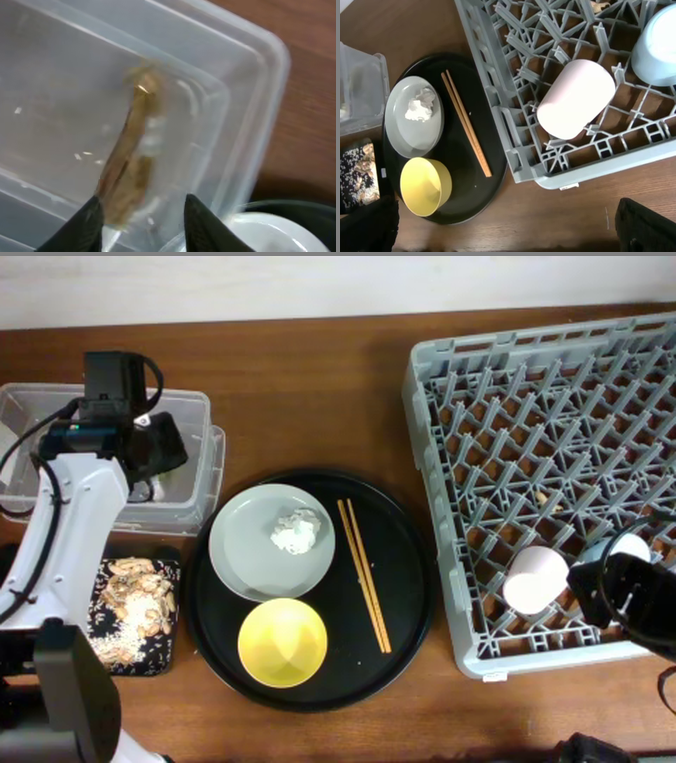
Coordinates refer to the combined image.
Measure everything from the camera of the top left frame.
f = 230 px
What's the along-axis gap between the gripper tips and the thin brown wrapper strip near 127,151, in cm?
Roughly 12.6 cm

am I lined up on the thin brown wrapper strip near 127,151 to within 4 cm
No

